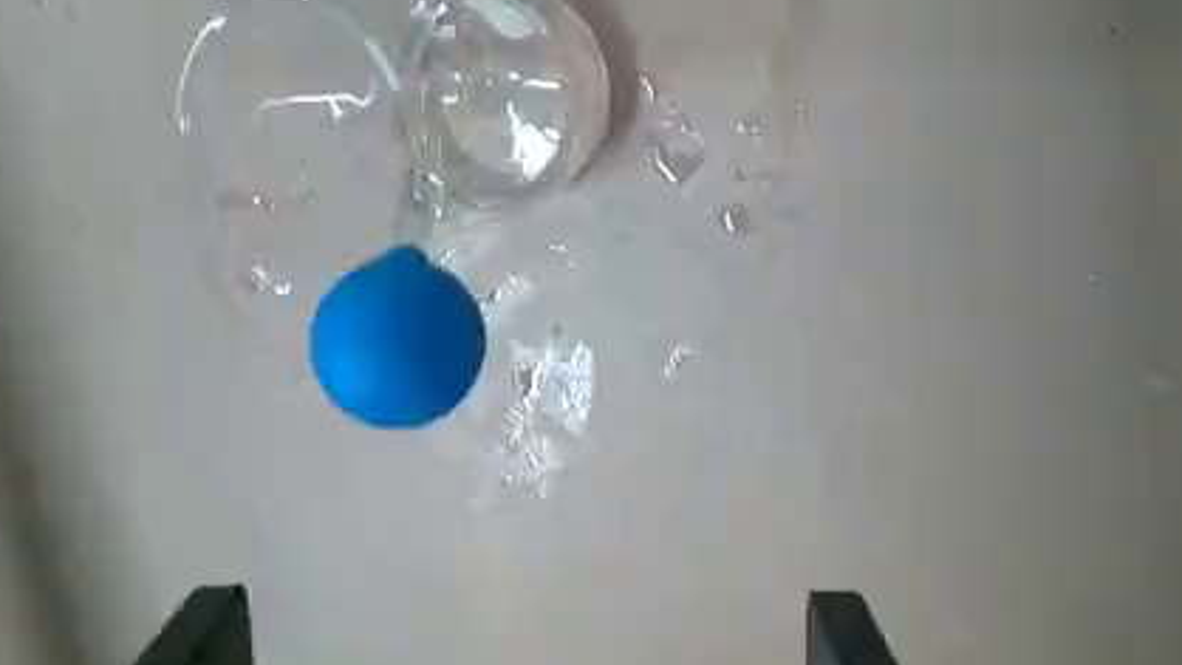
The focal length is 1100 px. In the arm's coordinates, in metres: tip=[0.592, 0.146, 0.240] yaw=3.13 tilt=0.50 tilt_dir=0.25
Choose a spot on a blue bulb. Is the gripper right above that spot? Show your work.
Blue bulb: at (400, 326)
Where the gripper would land: (907, 241)
Error right in the picture ≈ -0.051 m
Error up in the picture ≈ 0.024 m (as if seen from straight overhead; perspective puts the point's pixel below the landing spot)
Picture right, in the arm's axes = (cos(yaw), sin(yaw)) = (cos(3.13), sin(3.13)) = (-1.000, 0.012)
Picture up, in the arm's axes = (-sin(yaw), cos(yaw)) = (-0.012, -1.000)
Move = error right · picture right + error up · picture up = -0.051 · (-1.000, 0.012) + 0.024 · (-0.012, -1.000) = (0.051, -0.025) m
Goal = tip + move = (0.592, 0.146) + (0.051, -0.025) = (0.643, 0.121) m
Distance to move = √(0.051² + (-0.025)²) = 0.057 m
Lined up (within 0.02 m)? 0.057 ≥ 0.02, so no
